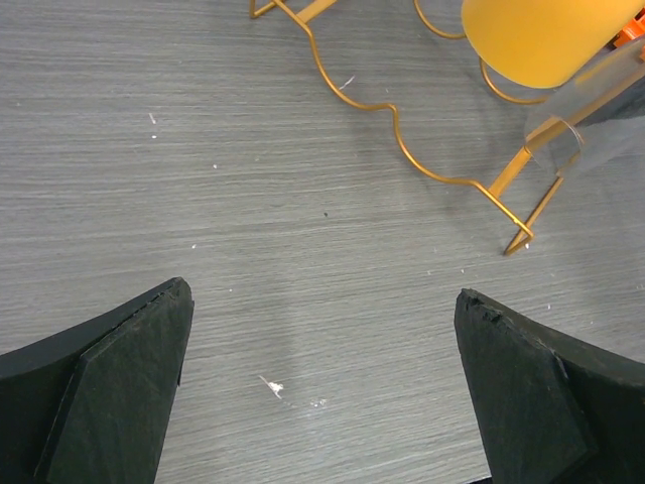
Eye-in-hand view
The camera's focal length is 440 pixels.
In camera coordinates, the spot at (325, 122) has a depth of 41.4 cm.
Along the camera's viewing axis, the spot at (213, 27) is 41.6 cm out.
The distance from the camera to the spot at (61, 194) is 34.1 cm.
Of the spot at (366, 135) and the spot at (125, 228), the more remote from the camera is the spot at (366, 135).
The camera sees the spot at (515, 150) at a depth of 45.9 cm.
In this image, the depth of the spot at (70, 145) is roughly 35.2 cm.
